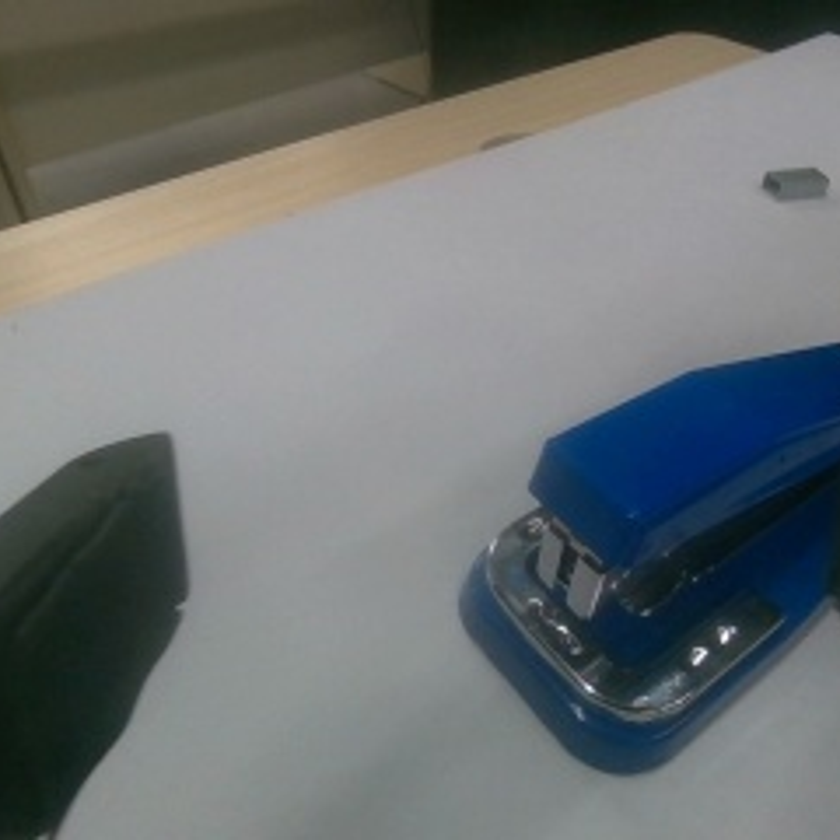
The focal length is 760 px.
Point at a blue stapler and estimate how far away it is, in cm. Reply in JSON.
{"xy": [645, 589], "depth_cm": 14.9}
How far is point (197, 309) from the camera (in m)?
0.259
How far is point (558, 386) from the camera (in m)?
0.233
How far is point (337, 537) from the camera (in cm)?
19.0
